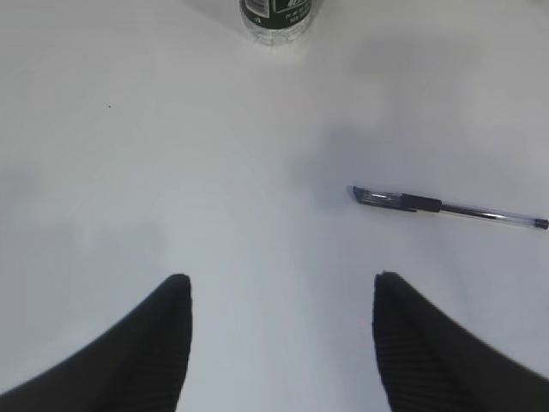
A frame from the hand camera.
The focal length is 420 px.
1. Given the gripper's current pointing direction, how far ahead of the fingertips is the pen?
8.0 in
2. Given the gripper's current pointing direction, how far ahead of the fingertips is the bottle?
10.3 in
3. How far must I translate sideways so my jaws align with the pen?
3.8 in right
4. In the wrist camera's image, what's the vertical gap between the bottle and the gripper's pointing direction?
3.1 in up
